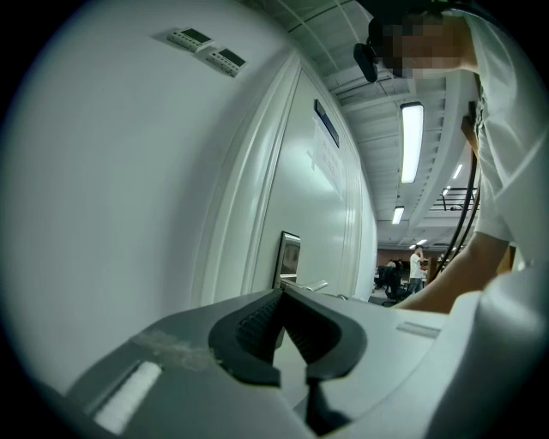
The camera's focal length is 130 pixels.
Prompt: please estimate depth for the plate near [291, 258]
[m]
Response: 0.309 meters.

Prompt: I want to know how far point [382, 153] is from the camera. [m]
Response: I'd say 1.247 meters.

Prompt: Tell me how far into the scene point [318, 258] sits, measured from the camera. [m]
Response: The camera is 0.441 meters from point [318, 258].

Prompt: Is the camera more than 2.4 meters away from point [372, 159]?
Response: no

